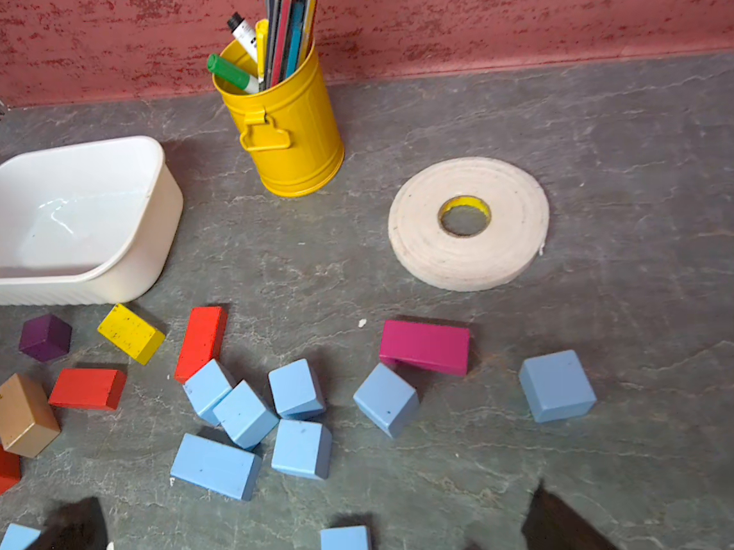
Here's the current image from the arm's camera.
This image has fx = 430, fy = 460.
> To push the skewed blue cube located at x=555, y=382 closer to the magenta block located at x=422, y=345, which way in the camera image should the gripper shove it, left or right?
left
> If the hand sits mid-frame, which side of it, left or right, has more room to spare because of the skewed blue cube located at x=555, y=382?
left
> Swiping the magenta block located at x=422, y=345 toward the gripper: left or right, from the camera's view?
left
